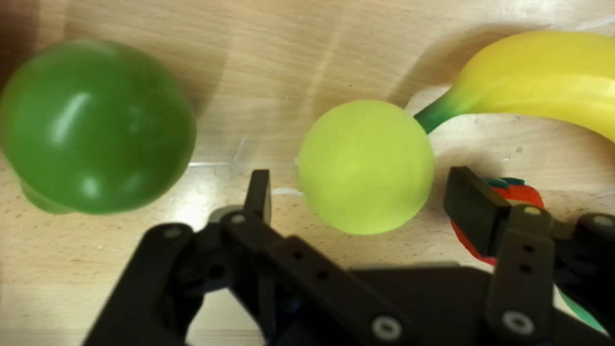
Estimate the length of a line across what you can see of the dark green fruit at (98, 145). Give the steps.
True span ~ 6.2 cm
Edges: (98, 41), (98, 214)
Span in the image = 214 - 41 = 173 px
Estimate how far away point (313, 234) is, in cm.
21.3
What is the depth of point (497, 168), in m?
0.199
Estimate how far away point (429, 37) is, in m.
0.161
